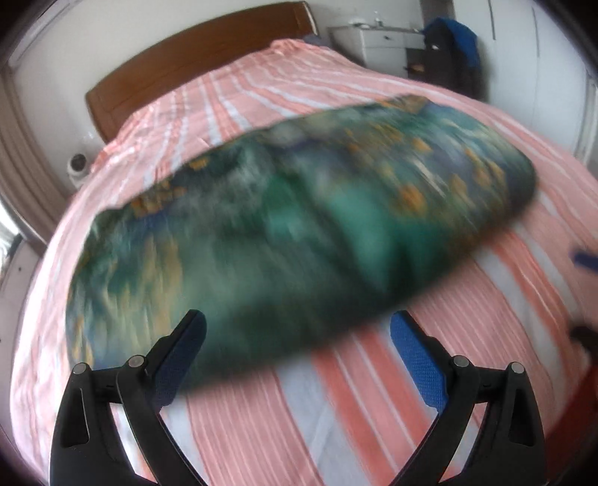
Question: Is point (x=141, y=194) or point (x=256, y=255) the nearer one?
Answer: Point (x=256, y=255)

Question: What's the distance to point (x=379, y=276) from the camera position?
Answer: 0.131 meters

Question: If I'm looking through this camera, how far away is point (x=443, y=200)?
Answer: 0.139 meters

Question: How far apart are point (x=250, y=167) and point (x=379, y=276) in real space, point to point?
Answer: 0.144 meters

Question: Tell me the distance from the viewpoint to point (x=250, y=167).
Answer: 0.197 meters

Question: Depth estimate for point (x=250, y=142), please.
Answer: 0.227 meters

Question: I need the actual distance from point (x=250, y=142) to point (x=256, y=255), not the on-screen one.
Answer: 0.152 meters

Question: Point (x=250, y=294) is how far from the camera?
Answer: 0.126 meters

